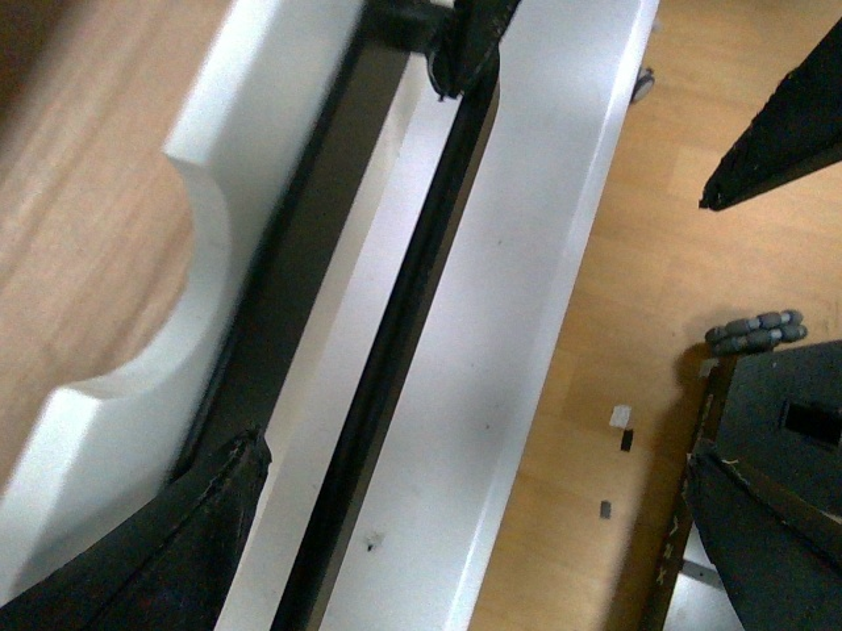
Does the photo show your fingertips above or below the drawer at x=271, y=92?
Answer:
below
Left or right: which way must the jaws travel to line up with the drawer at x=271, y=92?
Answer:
left
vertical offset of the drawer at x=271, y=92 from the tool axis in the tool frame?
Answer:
0.058 m up
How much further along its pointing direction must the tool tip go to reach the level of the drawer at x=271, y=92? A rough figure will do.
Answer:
1 inch
